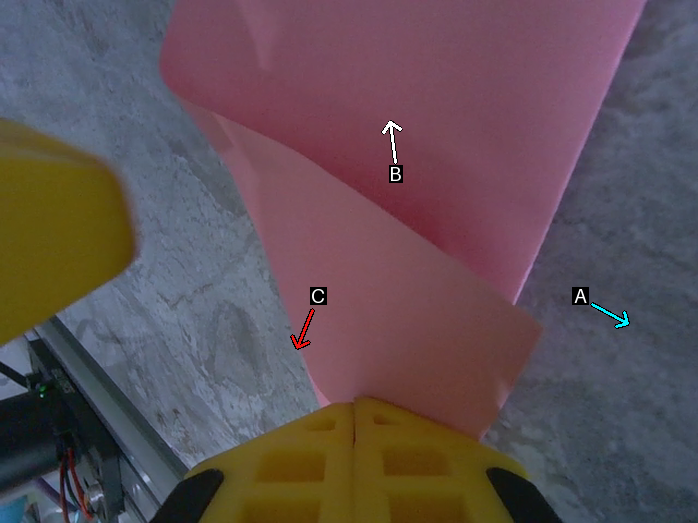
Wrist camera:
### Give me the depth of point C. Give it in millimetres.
~109 mm.

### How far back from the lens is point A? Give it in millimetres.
~56 mm.

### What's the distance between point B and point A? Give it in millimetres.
~47 mm.

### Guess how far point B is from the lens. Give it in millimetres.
~72 mm.

